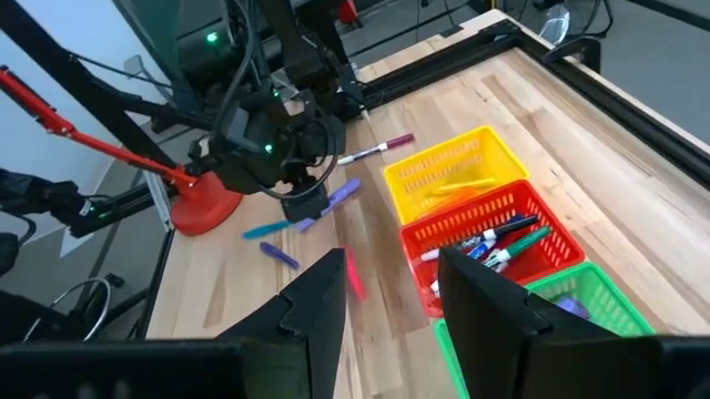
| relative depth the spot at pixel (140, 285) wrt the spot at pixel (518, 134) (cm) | 142 |
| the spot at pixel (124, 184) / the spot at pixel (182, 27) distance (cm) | 296 |
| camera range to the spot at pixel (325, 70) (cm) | 63 |
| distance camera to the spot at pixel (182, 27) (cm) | 34 |
